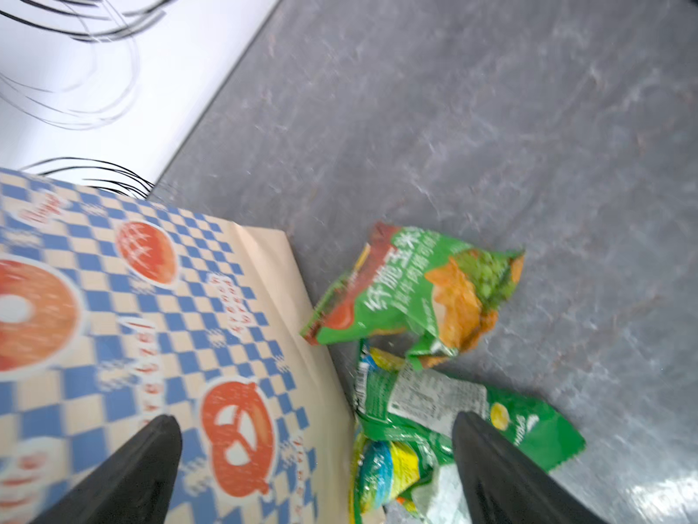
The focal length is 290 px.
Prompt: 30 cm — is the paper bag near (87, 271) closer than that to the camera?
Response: yes

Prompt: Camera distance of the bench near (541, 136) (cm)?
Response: ~24.4 cm

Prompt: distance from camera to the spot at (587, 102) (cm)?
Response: ~23.4 cm

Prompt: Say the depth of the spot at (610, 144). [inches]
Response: ~8.8 in

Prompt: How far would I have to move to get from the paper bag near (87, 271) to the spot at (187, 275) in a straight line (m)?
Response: ~0.055 m

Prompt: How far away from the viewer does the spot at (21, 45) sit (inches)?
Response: ~13.0 in

